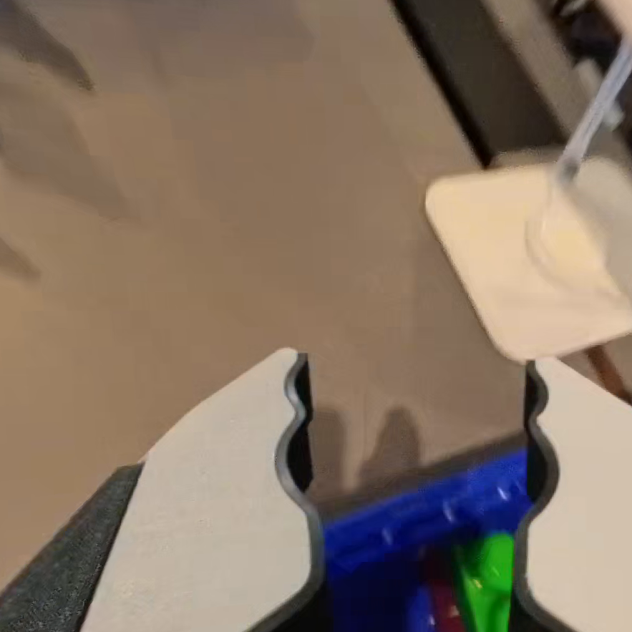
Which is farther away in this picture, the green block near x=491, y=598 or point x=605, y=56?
point x=605, y=56
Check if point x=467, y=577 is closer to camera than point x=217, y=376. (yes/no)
yes
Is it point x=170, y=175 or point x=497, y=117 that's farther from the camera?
point x=497, y=117
